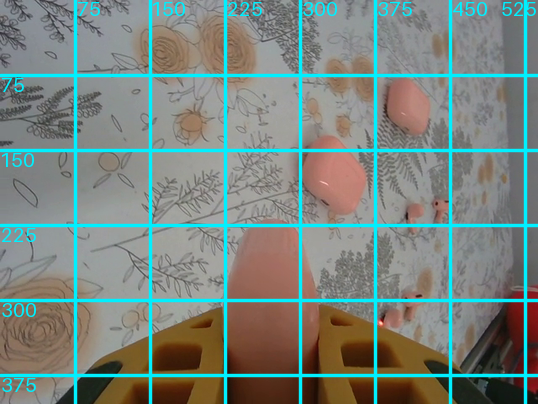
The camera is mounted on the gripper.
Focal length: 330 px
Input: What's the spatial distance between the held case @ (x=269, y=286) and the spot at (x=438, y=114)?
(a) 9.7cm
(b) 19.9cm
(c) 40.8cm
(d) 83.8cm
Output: c
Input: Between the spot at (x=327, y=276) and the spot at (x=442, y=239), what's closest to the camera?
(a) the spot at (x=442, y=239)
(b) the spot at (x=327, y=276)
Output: b
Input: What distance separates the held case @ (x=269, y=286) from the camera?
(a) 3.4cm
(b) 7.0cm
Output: b
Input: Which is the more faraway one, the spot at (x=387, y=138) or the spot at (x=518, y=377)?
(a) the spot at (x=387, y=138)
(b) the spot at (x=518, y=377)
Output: b
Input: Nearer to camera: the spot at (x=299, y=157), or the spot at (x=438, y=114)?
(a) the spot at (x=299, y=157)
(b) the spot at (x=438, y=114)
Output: a
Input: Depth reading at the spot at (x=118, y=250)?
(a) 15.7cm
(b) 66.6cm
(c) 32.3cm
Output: a
